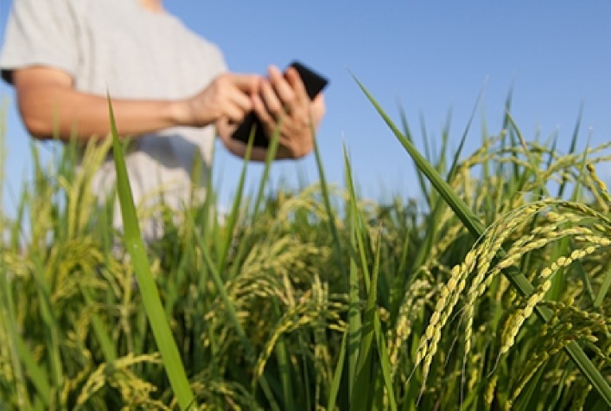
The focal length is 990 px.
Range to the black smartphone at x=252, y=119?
144.5 cm
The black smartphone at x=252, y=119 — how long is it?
14.0 cm
